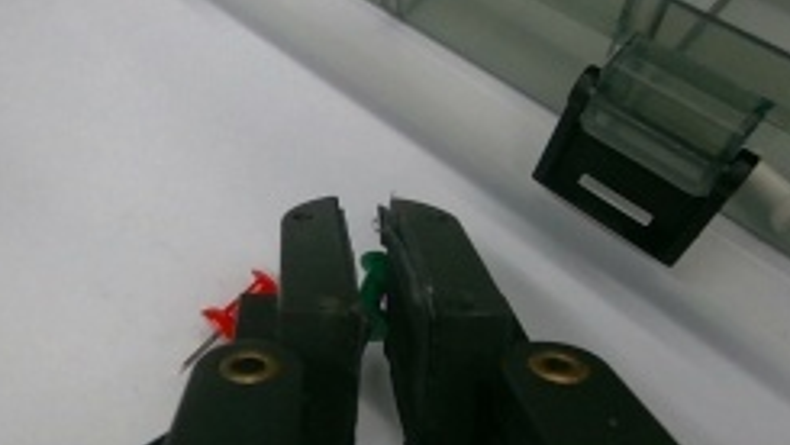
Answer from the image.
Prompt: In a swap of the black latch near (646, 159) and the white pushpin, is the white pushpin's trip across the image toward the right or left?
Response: Left.

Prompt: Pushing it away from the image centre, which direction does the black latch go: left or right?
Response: Right.

